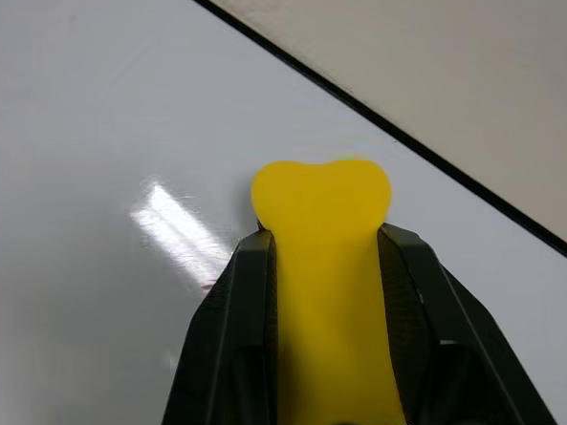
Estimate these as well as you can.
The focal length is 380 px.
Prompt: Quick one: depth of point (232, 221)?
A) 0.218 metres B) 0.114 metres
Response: B

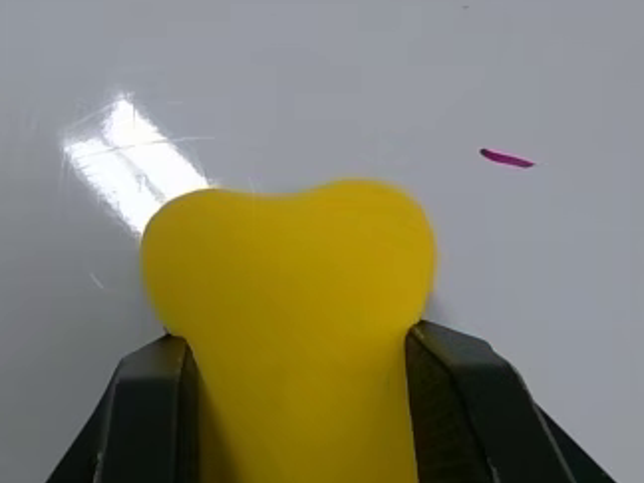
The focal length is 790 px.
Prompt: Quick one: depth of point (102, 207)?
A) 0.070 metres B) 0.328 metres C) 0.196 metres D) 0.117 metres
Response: D

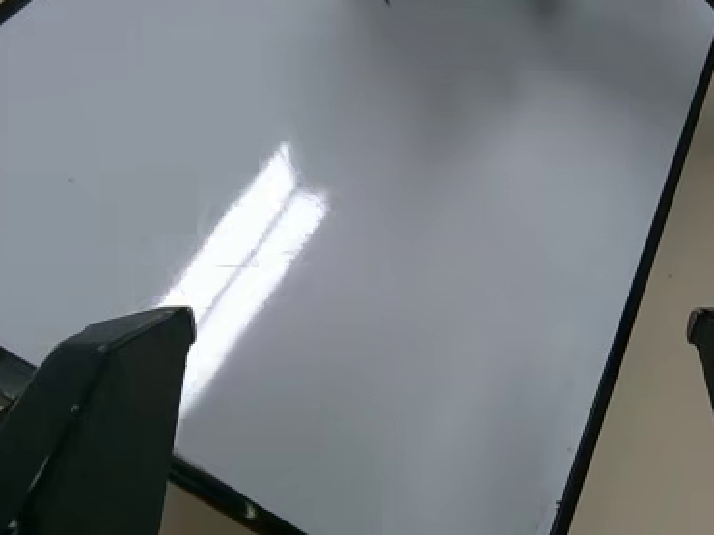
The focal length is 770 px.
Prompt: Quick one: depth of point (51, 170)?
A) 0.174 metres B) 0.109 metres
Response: A

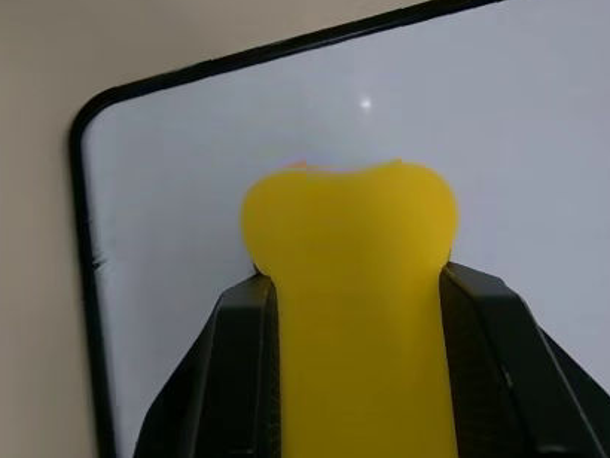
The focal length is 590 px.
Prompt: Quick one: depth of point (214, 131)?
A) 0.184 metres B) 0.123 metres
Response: B

